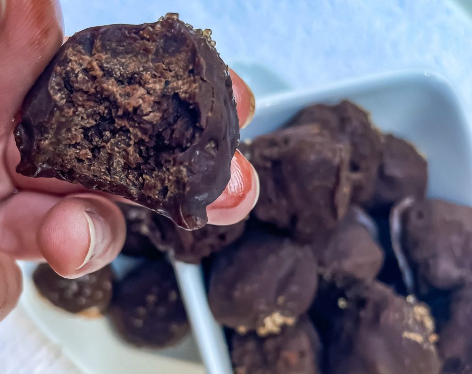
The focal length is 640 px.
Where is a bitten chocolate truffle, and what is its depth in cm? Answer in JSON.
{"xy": [136, 117], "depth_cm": 10.6}
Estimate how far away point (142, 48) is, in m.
0.107
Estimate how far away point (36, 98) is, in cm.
11.0
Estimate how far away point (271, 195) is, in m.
0.154
